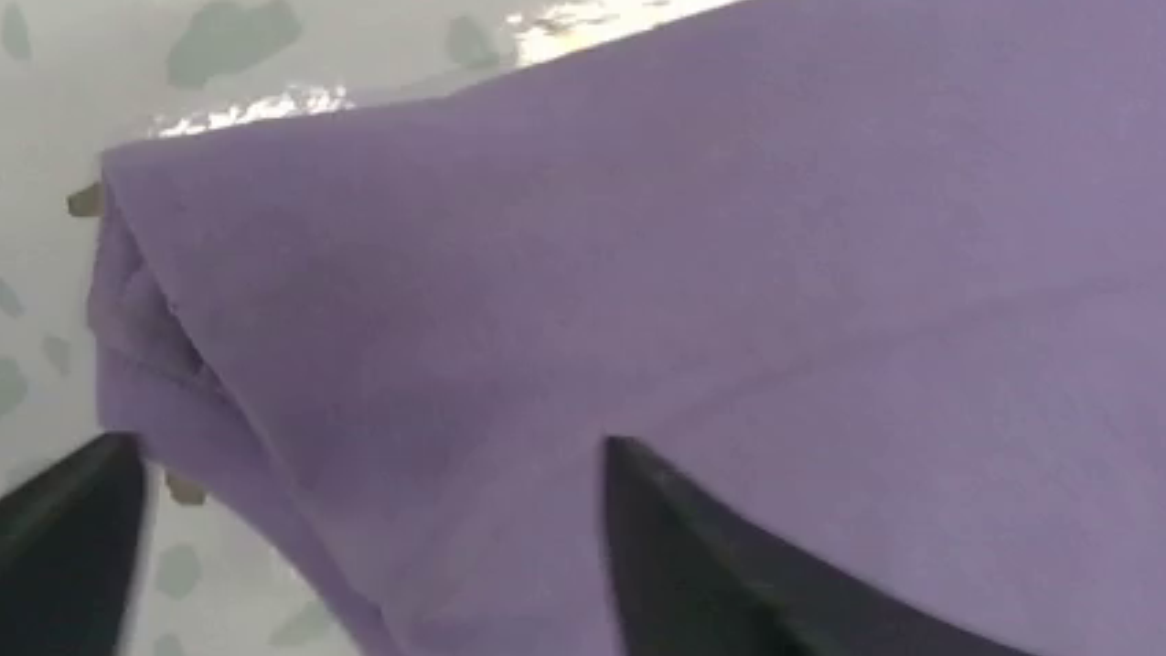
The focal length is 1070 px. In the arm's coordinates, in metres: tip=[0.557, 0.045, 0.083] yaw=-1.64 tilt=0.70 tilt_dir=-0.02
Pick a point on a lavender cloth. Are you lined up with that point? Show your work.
Lavender cloth: pixel (909, 242)
Going straight down, the gripper lands at: (394, 362)
Offset right in the picture ≈ 0.099 m
Offset up in the picture ≈ 0.025 m
Picture right, in the arm's axes = (cos(yaw), sin(yaw)) = (cos(-1.64), sin(-1.64)) = (-0.069, -0.998)
Picture up, in the arm's axes = (-sin(yaw), cos(yaw)) = (0.998, -0.069)
Move = offset right · picture right + offset up · picture up = 0.099 · (-0.069, -0.998) + 0.025 · (0.998, -0.069) = (0.018, -0.101) m
Goal = tip + move = (0.557, 0.045) + (0.018, -0.101) = (0.575, -0.056) m
Distance to move = √(0.018² + (-0.101)²) = 0.103 m
Lined up (within 0.02 m)? 0.103 ≥ 0.02, so no
